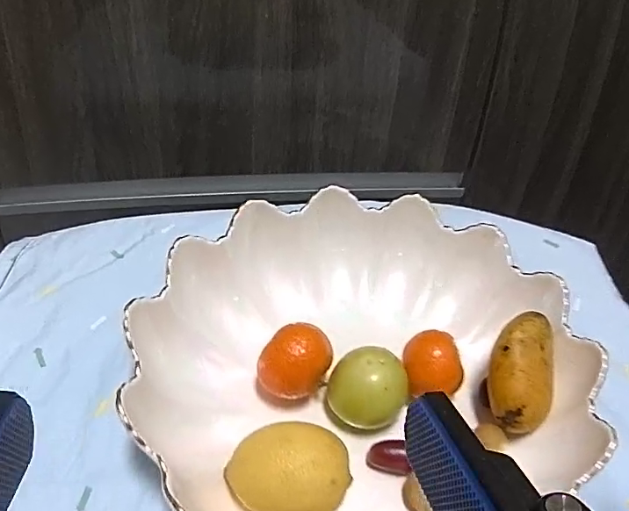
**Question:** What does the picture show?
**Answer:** A robot gripper reaches over a white scalloped bowl holding several pieces of fruit.

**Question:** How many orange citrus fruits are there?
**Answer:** Two.

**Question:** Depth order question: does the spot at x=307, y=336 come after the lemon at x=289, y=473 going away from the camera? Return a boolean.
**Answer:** True

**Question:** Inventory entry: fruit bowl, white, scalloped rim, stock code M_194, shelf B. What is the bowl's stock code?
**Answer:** M_194

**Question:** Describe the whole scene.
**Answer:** A glossy white bowl with a scalloped, dark-trimmed rim sits on a light blue cloth with small coloured marks. It holds orange citrus fruits, a round green fruit, a yellow lemon-like fruit, a brown-spotted yellow fruit and a few smaller items. Black and blue gripper fingers show in the foreground, and a dark wood-grain panel stands behind.

